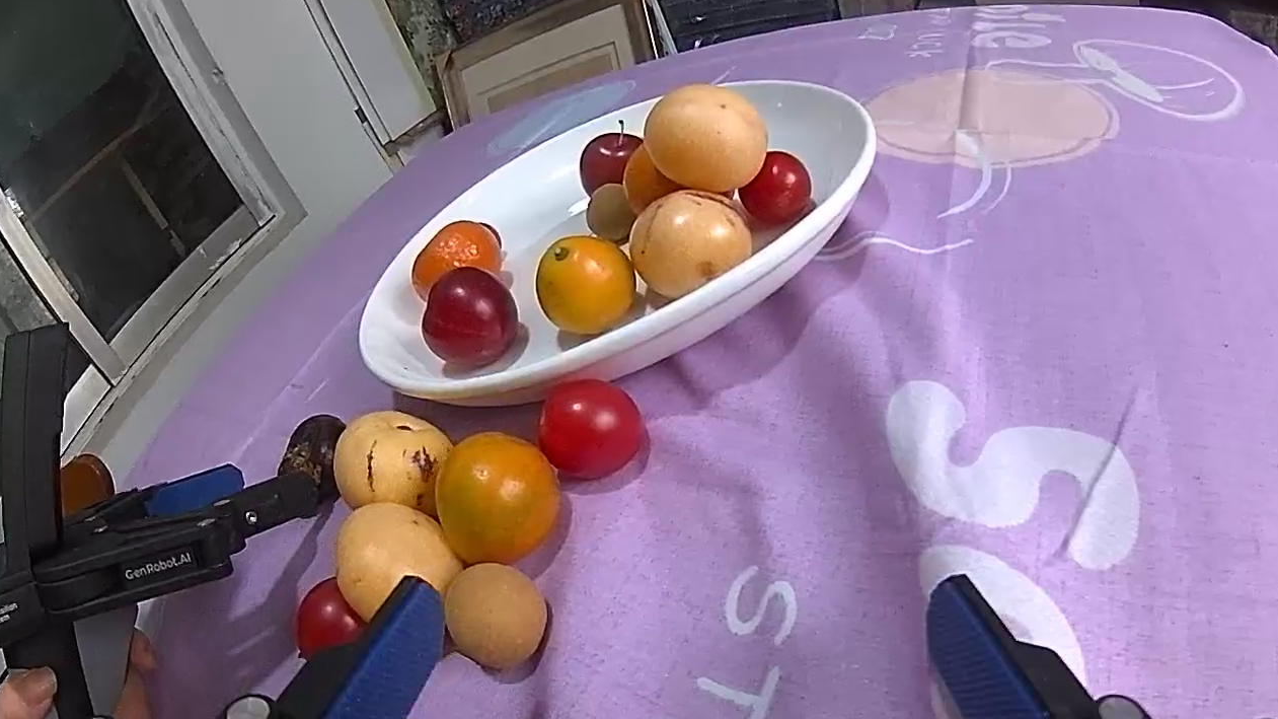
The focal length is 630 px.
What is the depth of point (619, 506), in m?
0.19
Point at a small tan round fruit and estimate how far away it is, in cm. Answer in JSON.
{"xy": [690, 237], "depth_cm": 21.4}
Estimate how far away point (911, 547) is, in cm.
13.7
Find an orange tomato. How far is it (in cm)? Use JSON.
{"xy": [499, 484], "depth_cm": 16.6}
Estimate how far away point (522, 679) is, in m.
0.16
